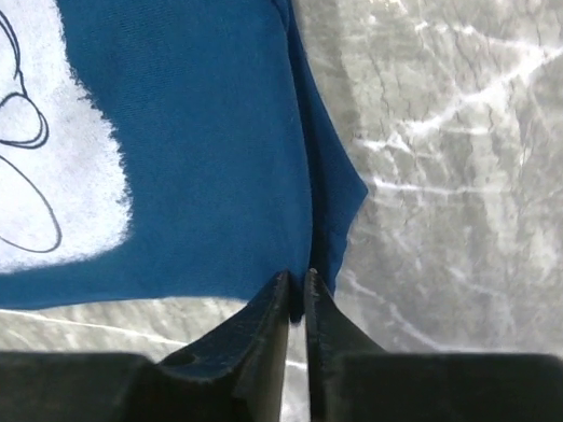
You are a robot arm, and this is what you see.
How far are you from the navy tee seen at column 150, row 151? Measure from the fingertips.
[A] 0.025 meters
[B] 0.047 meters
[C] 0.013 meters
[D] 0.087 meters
[D]
